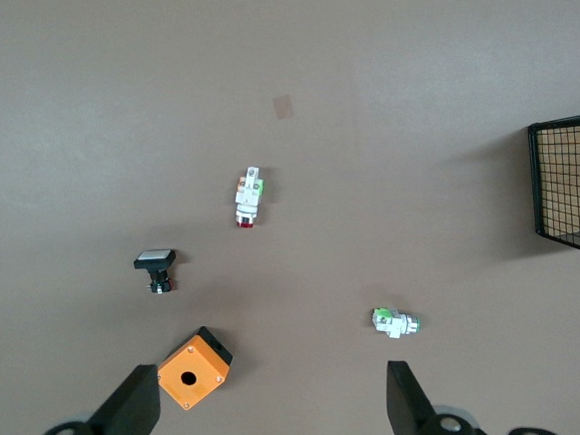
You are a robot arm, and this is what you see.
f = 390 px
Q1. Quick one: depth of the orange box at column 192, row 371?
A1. about 20.7 inches

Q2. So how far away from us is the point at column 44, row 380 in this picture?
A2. about 24.0 inches

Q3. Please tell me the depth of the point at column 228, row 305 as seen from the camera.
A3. about 22.8 inches

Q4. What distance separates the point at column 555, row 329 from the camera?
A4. about 22.3 inches

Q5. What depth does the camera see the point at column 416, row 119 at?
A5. about 20.6 inches

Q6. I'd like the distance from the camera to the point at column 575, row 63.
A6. about 19.9 inches

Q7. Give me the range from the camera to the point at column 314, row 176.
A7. about 21.3 inches

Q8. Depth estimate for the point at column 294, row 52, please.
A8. about 20.3 inches

